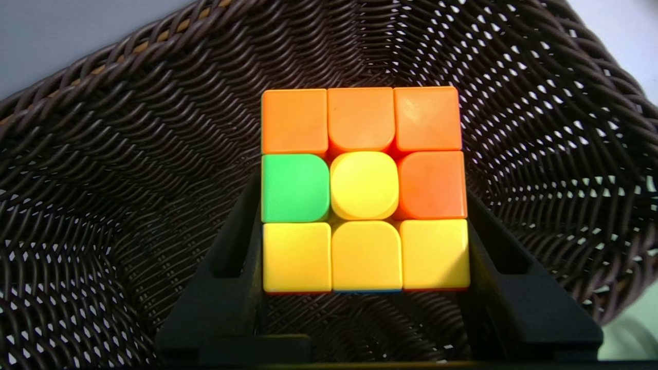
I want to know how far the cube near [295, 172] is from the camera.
approximately 99 mm

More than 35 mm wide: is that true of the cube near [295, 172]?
nope

